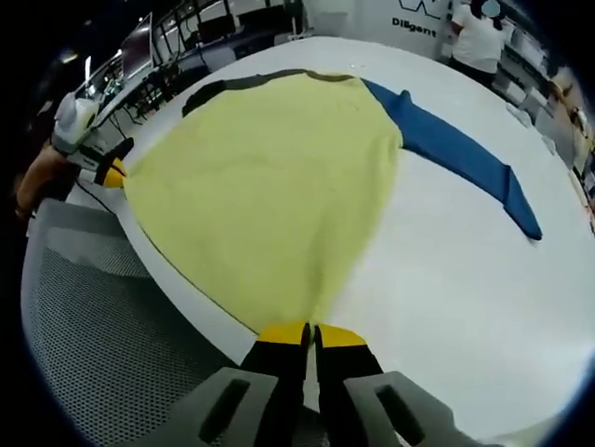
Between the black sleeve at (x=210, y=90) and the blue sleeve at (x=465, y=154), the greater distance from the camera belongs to the black sleeve.
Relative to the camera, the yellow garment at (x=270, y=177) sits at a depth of 19.0 cm.
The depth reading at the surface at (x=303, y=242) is 15.8 cm.
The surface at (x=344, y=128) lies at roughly 21.9 cm from the camera.
